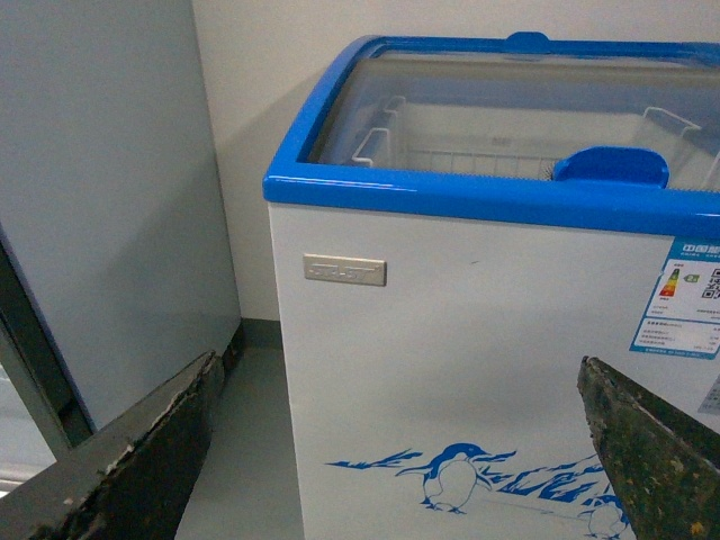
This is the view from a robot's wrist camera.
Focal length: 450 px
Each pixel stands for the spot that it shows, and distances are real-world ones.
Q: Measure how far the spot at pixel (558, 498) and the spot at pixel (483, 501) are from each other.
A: Around 8.2 cm.
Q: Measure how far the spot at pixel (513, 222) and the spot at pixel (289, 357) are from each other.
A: Around 25.0 cm.
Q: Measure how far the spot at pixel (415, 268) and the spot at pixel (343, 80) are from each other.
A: Around 28.1 cm.
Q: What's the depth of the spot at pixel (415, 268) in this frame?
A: I'd estimate 37.3 cm.
